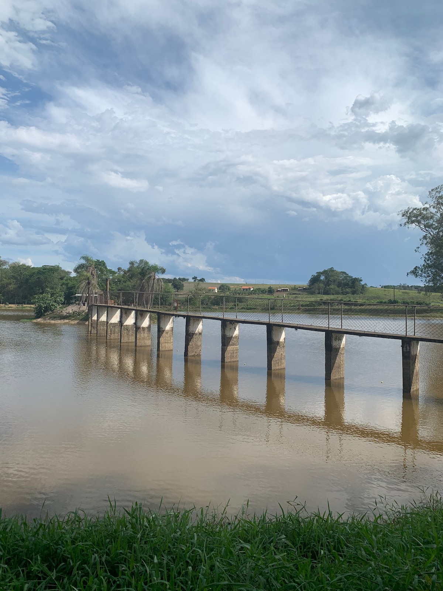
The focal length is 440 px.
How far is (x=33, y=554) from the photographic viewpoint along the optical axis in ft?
15.0

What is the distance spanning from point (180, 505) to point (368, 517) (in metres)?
3.17

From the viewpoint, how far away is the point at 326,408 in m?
15.1

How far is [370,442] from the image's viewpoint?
11742 millimetres

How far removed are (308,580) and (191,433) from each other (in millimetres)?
8408

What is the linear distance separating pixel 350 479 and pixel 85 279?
50844mm

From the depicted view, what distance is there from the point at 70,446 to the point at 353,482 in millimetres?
6658

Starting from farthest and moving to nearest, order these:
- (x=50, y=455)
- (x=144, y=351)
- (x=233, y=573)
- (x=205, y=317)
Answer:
(x=144, y=351) > (x=205, y=317) > (x=50, y=455) > (x=233, y=573)

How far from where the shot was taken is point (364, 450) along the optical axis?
36.5ft

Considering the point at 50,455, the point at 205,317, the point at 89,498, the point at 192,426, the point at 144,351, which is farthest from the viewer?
the point at 144,351

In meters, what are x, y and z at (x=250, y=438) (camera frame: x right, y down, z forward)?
(0.78, 3.84, 11.80)

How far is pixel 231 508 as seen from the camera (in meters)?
7.63

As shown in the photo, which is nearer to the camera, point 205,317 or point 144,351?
point 205,317

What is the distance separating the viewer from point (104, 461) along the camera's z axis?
32.4 feet

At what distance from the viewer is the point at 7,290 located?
78125mm

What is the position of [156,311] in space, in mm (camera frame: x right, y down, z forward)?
(-4307, 1037, 29047)

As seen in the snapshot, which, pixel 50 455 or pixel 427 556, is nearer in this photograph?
pixel 427 556

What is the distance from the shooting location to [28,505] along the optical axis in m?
7.78

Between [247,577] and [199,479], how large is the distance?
199 inches

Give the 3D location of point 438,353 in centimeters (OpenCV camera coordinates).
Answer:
(1433, 385, 2909)

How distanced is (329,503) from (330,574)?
406 cm

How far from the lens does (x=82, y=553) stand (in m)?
4.59

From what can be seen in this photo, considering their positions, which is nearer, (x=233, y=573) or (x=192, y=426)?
(x=233, y=573)
